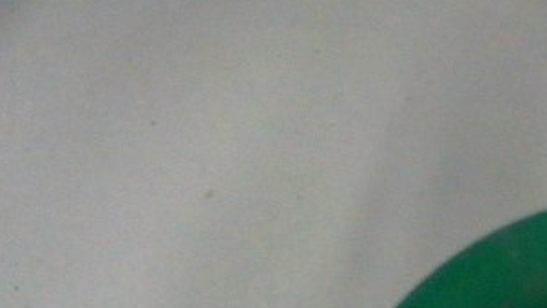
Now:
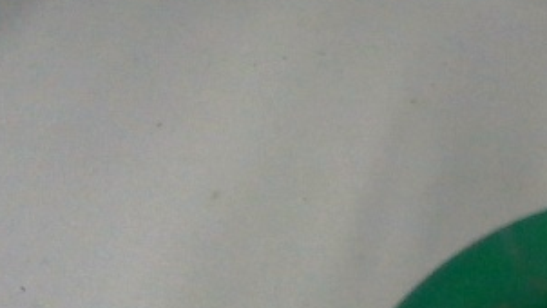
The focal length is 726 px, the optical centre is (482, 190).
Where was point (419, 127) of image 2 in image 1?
[415, 126]
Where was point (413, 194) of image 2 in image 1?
[410, 193]
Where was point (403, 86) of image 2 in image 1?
[399, 84]
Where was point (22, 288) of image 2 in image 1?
[16, 289]
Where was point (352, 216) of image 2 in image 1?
[348, 215]
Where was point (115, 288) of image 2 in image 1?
[109, 289]
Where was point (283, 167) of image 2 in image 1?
[279, 166]
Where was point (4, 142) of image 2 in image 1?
out of view
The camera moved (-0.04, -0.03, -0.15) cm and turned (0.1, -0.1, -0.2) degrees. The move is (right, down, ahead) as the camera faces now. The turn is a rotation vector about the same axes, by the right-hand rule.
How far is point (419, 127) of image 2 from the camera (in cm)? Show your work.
In image 1: (415, 126)
Lens distortion: small
Corrected for the turn = (415, 126) rotated by (-0.1, 0.1, 0.2) degrees = (417, 127)
Parallax in x = 417 - 419 = -2 px, too small to triangulate
Estimated depth ≈ 30.6 cm
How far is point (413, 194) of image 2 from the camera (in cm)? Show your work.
In image 1: (410, 193)
Lens distortion: small
Corrected for the turn = (410, 193) rotated by (-0.1, 0.1, 0.2) degrees = (411, 194)
Parallax in x = 411 - 413 = -2 px, too small to triangulate
Estimated depth ≈ 28.7 cm
